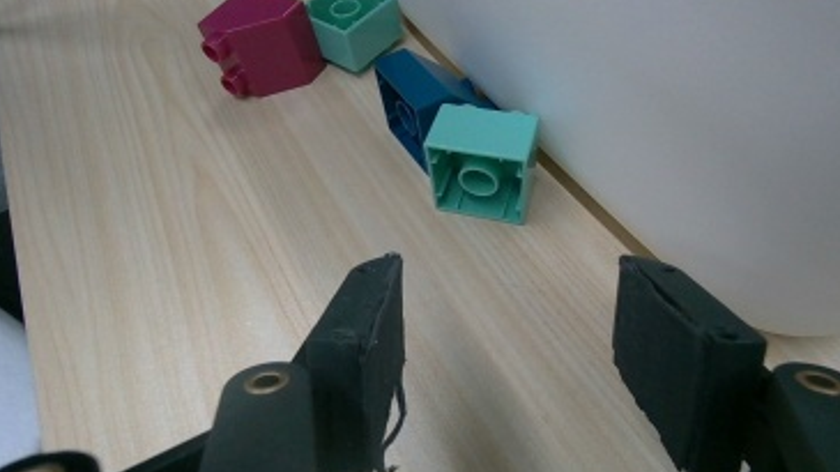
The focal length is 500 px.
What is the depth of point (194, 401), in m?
0.14
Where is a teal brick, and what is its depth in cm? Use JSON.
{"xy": [479, 162], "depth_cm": 15.4}
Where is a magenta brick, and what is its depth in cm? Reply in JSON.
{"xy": [261, 40], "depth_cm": 19.6}
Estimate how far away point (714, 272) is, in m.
0.13
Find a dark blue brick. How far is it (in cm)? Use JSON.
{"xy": [417, 107], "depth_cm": 15.9}
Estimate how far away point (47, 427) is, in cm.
14.3
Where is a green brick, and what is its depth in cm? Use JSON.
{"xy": [350, 24], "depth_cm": 20.9}
